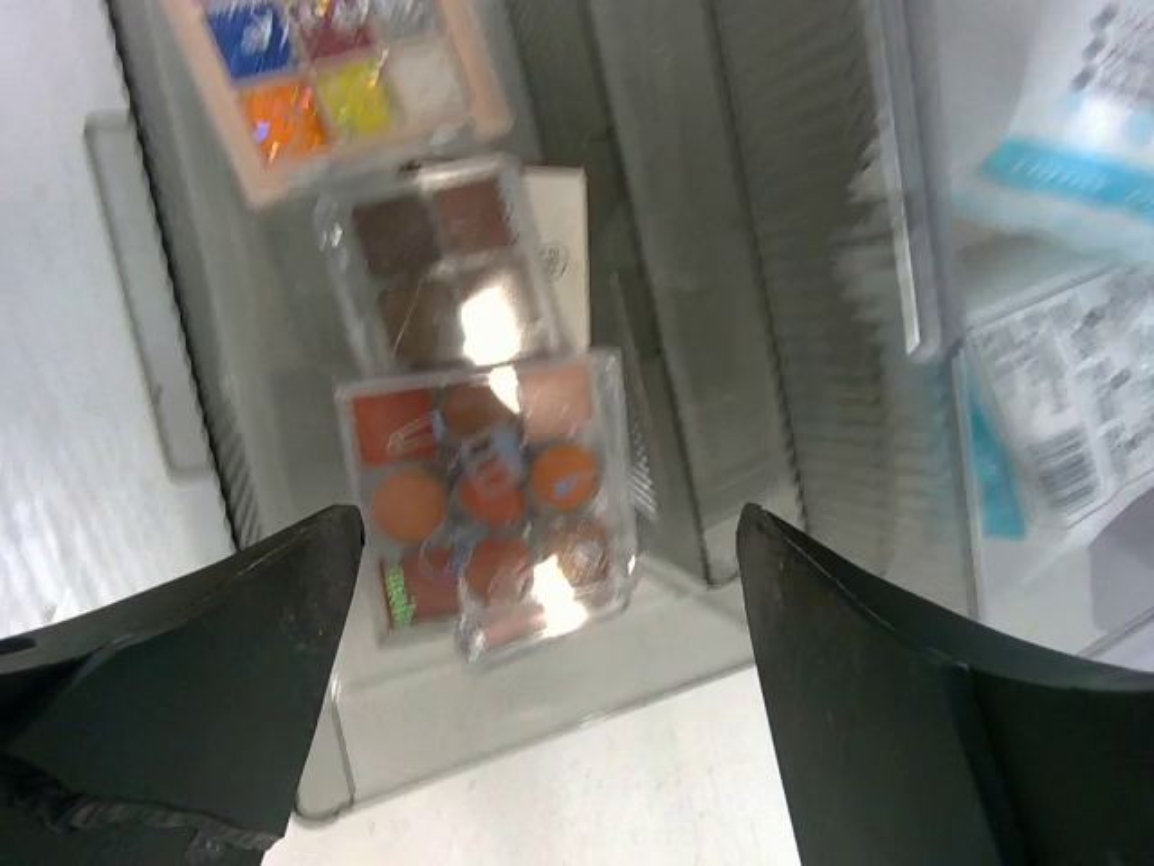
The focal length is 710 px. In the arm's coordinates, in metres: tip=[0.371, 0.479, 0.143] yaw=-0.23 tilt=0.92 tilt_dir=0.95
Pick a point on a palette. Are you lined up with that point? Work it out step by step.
Palette: at (318, 89)
Going straight down, the gripper lands at: (493, 500)
Error right in the picture ≈ -0.038 m
Error up in the picture ≈ 0.103 m
Picture right, in the arm's axes = (cos(yaw), sin(yaw)) = (cos(-0.23), sin(-0.23)) = (0.974, -0.228)
Picture up, in the arm's axes = (-sin(yaw), cos(yaw)) = (0.228, 0.974)
Move = error right × picture right + error up × picture up = -0.038 × (0.974, -0.228) + 0.103 × (0.228, 0.974) = (-0.014, 0.109) m
New position = tip + move = (0.371, 0.479) + (-0.014, 0.109) = (0.357, 0.588) m
Length of the move = √((-0.014)² + 0.109²) = 0.110 m
Lined up (within 0.02 m)? 0.110 ≥ 0.02, so no
